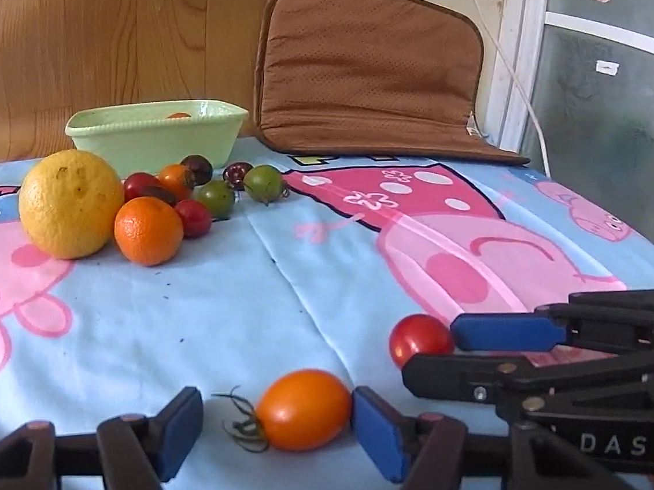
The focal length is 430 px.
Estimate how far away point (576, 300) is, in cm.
16.6
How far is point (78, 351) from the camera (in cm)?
17.9
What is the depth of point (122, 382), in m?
0.168
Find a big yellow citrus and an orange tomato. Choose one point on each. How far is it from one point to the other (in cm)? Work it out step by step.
Big yellow citrus: at (72, 203), depth ≈ 21.4 cm
Orange tomato: at (300, 417), depth ≈ 13.9 cm
Offset in the image plane ≈ 15.3 cm
Depth offset = 21.4 − 13.9 = 7.5 cm
Straight-line distance = √(offset in the image plane² + depth offset²) = √(15.3² + 7.5²) = 17.0 cm
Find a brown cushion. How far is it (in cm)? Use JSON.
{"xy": [364, 73], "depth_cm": 54.1}
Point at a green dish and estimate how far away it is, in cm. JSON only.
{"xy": [156, 131], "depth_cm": 33.5}
